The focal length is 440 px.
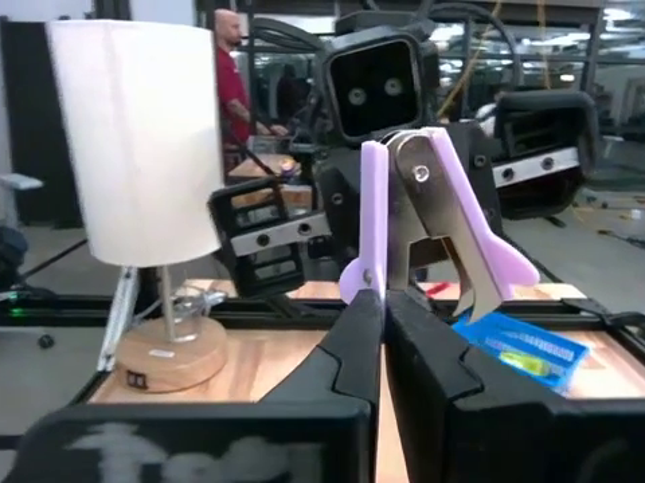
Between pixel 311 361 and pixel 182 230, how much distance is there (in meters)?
0.44

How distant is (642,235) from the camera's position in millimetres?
3609

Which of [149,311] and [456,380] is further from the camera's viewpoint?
[149,311]

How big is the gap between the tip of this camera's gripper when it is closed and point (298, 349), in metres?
0.54

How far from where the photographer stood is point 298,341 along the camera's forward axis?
64.5 centimetres

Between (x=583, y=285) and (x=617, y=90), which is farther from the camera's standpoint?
(x=617, y=90)

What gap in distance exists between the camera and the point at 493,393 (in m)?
0.06

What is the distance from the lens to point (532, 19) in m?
4.21

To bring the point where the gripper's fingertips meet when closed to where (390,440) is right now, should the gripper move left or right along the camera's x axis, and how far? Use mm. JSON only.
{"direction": "right", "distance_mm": 55}

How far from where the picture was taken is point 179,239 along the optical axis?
483mm

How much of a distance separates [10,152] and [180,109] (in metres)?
4.09

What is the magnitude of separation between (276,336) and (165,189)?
295 millimetres

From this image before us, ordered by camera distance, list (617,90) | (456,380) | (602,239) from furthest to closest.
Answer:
(617,90), (602,239), (456,380)

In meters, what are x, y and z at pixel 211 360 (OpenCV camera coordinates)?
(-0.140, 0.151, 0.566)

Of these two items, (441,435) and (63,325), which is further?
(63,325)

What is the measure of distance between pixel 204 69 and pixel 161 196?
13.8 cm

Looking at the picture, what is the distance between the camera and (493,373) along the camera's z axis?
65 mm

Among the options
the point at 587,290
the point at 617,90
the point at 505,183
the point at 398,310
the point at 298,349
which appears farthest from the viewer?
the point at 617,90

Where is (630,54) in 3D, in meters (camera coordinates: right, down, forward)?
(3.101, -1.887, 4.167)

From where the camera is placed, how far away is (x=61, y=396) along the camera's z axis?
70.33 inches

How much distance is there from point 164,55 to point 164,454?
448 millimetres

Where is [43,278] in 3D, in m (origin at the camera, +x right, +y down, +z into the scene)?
(-1.787, 0.237, 2.906)

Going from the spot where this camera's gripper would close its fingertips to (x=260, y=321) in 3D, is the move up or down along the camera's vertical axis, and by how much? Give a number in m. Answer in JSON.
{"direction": "down", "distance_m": 0.104}

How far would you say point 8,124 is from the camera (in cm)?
363.2

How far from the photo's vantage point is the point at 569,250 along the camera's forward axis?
339.4 cm

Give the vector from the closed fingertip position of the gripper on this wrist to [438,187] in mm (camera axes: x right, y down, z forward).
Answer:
(19, -35, 26)

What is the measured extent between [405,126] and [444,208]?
0.301 feet
